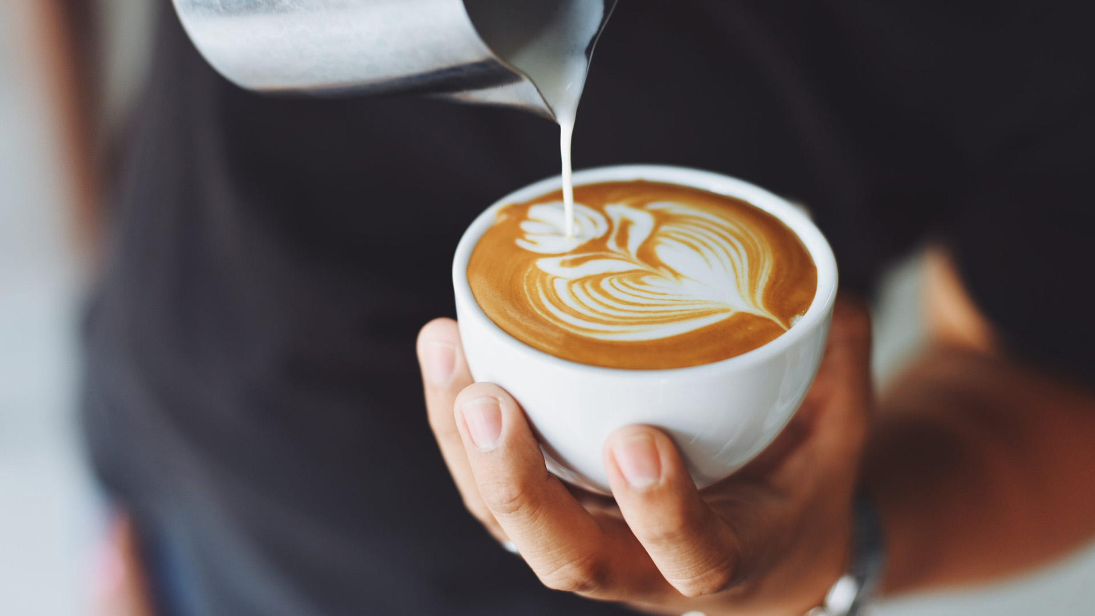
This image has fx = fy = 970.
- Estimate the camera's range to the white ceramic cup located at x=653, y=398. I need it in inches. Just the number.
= 9
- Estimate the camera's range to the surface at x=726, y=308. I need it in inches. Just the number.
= 10
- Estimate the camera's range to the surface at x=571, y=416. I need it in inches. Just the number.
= 10
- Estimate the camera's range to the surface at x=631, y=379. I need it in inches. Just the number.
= 9
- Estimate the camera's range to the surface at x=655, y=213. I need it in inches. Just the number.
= 12
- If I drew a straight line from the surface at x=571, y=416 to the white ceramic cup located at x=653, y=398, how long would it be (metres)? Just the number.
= 0.02
